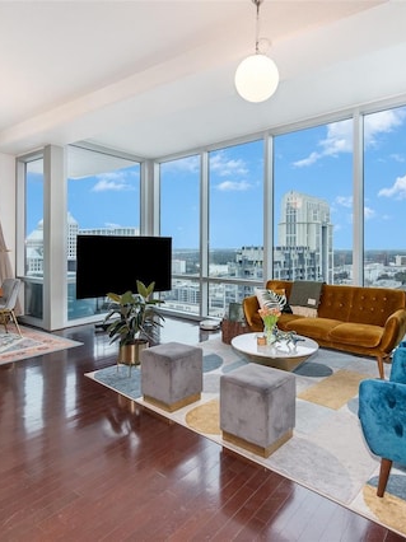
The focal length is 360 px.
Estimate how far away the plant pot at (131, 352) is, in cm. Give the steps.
Edges: (119, 346), (149, 346)
True span ≈ 31.5 cm
Span in the image = 149 − 119 = 30 px
Distance = focal length × true span ÷ span in the image = 360 × 31.5 ÷ 30 = 378.0 cm
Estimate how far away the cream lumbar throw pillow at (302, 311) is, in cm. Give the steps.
Edges: (291, 310), (317, 313)
True span ≈ 35.7 cm
Span in the image = √((317 − 291)² + (313 − 310)²) = 26 px
Distance = focal length × true span ÷ span in the image = 360 × 35.7 ÷ 26 = 494.3 cm
